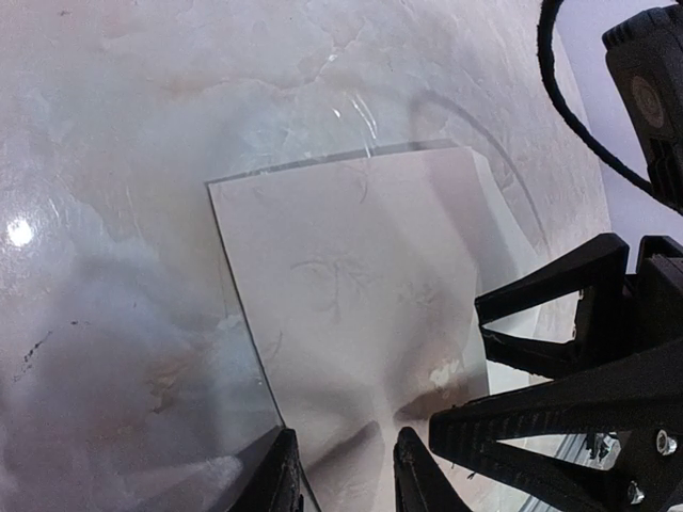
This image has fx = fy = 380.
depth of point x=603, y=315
roughly 0.118 metres
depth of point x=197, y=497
roughly 0.077 metres
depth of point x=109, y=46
roughly 0.072 metres
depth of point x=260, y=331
roughly 0.095 metres
